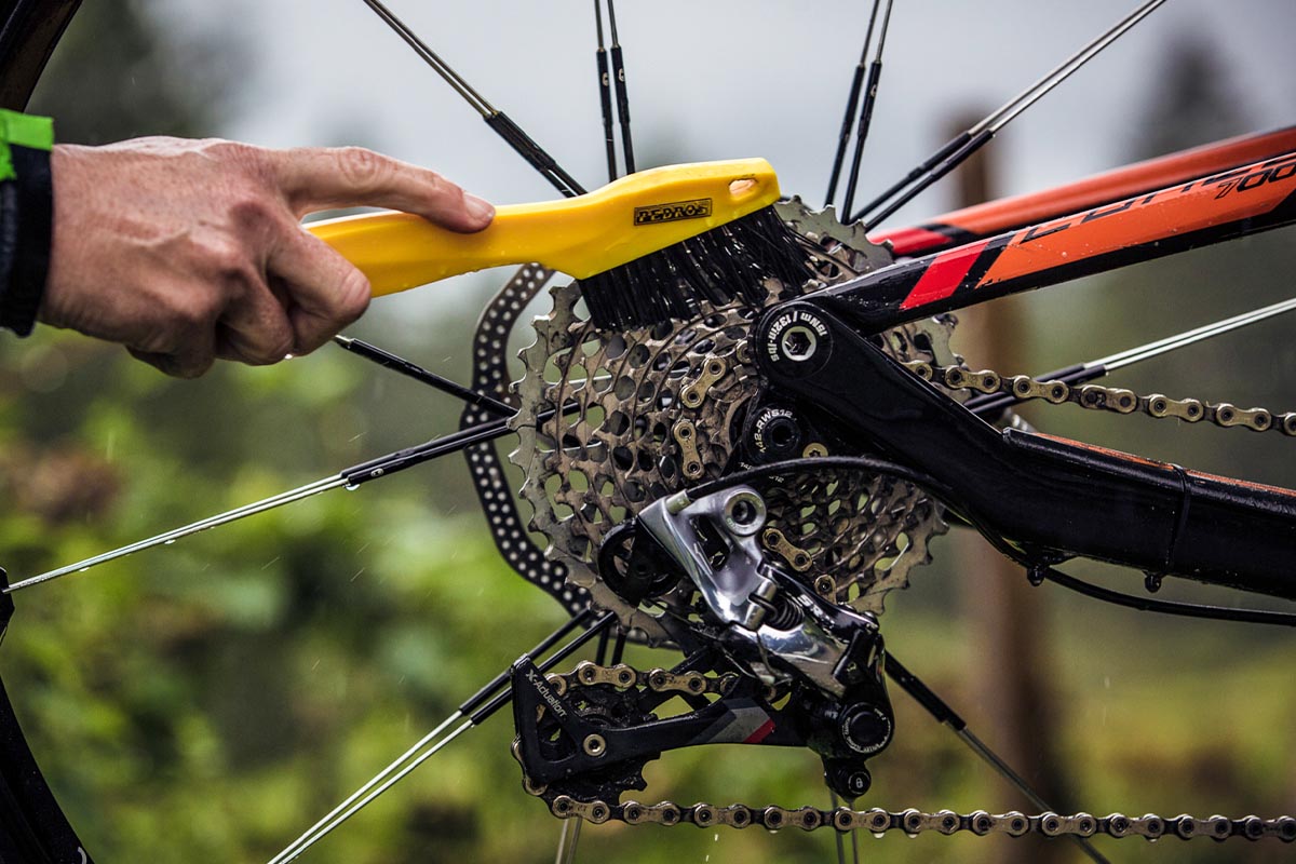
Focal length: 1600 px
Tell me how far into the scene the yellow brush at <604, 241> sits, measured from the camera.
57.9 centimeters
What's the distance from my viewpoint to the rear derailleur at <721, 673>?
59.0 centimeters
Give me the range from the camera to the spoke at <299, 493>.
65.5 centimeters
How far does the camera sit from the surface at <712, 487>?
56.9 centimeters
